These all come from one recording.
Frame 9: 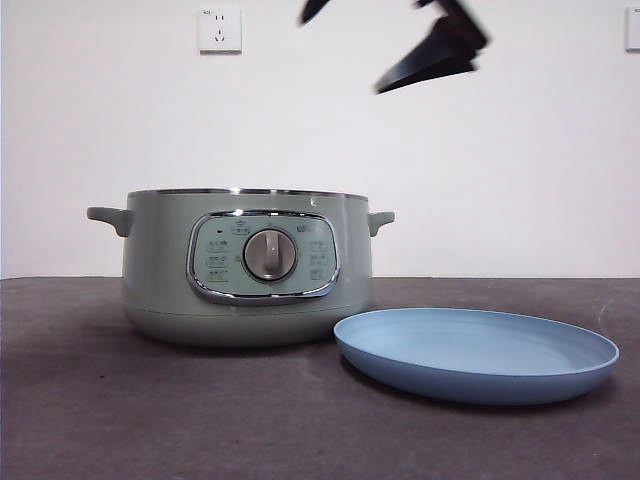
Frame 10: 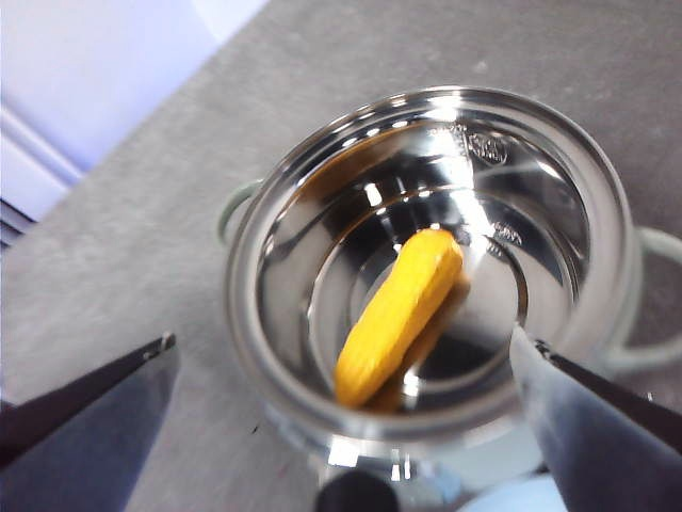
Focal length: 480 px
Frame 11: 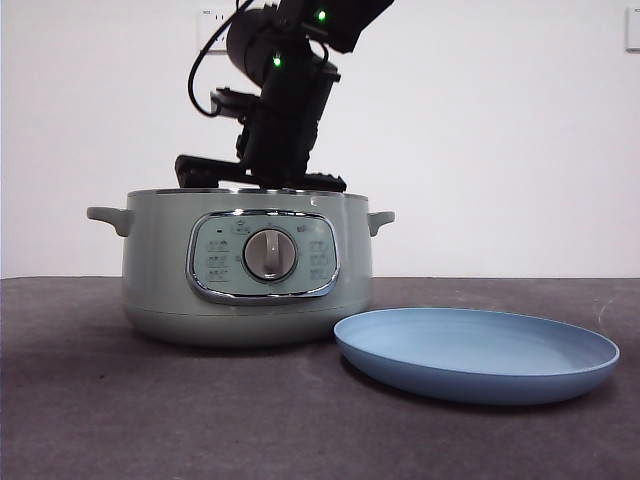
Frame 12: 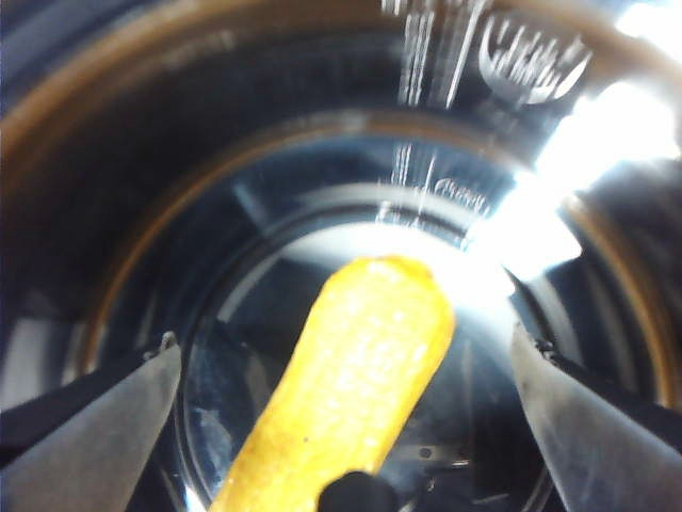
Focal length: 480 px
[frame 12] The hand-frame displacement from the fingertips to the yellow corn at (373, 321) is 0.7 centimeters right, 0.9 centimeters up and 0.2 centimeters back.
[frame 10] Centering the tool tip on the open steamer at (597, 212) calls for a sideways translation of 12.9 centimeters right.
